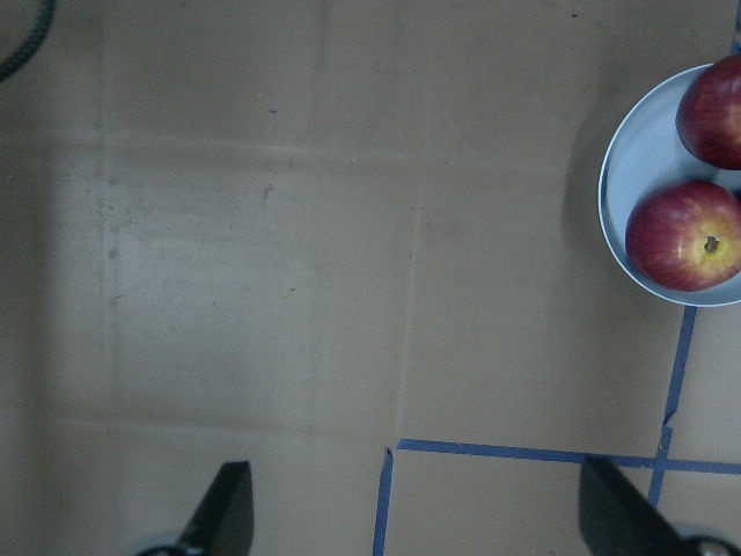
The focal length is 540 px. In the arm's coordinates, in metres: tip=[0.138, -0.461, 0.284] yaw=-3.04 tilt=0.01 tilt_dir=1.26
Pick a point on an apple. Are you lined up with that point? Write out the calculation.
Apple: pixel (683, 232)
Where the gripper would land: (391, 310)
Error right in the picture ≈ 0.196 m
Error up in the picture ≈ 0.061 m
Picture right, in the arm's axes = (cos(yaw), sin(yaw)) = (cos(-3.04), sin(-3.04)) = (-0.995, -0.101)
Picture up, in the arm's axes = (-sin(yaw), cos(yaw)) = (0.101, -0.995)
Move = error right × picture right + error up × picture up = 0.196 × (-0.995, -0.101) + 0.061 × (0.101, -0.995) = (-0.189, -0.080) m
Target = tip + move = (0.138, -0.461) + (-0.189, -0.080) = (-0.051, -0.541) m
Length of the move = √((-0.189)² + (-0.080)²) = 0.205 m
Lined up (within 0.02 m)? 0.205 ≥ 0.02, so no
